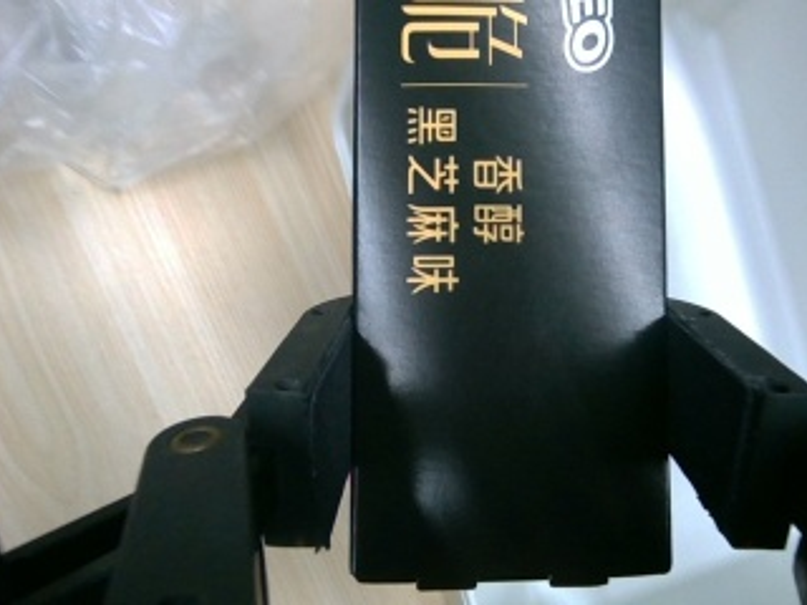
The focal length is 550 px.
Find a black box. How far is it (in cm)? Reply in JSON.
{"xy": [508, 480], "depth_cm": 8.2}
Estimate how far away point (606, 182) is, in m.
0.085
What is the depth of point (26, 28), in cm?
23.9
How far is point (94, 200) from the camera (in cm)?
24.1
